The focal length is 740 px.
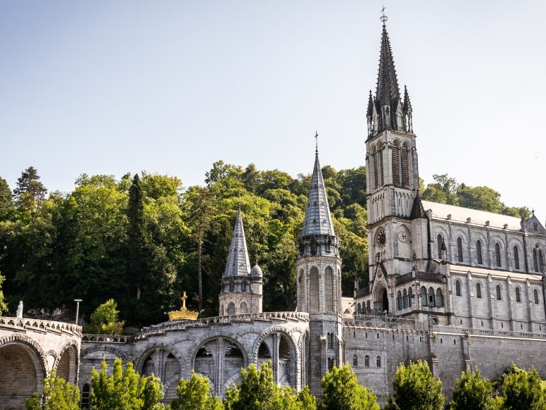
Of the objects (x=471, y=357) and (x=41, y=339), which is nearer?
(x=41, y=339)

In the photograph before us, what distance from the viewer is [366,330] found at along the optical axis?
60965 millimetres

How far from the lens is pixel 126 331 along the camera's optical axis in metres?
66.0

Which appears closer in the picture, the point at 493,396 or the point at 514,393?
the point at 514,393

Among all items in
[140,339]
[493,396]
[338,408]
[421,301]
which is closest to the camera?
[338,408]

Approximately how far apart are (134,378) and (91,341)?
11.6 metres

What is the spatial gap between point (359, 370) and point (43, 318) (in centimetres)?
3093

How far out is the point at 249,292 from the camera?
2538 inches

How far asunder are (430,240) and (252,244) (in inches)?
743

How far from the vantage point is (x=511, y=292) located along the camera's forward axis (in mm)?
78743

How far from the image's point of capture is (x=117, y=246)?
243 feet

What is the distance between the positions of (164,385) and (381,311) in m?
31.4

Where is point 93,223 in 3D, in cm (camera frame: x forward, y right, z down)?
(7751, -1878, 196)

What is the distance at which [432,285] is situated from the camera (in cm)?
7356

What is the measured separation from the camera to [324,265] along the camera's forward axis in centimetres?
5473

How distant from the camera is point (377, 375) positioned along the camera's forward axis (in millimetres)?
60341

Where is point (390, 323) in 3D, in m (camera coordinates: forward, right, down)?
(65.42, 10.38, 10.50)

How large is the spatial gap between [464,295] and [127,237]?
34.3 m

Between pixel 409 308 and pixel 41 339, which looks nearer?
pixel 41 339

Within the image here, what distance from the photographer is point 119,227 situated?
76.5 m

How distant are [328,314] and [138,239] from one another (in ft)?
83.5

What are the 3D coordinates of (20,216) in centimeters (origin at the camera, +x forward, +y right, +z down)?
(7949, -2709, 125)

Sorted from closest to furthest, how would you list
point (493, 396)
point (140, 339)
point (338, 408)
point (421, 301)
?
point (338, 408) < point (140, 339) < point (493, 396) < point (421, 301)
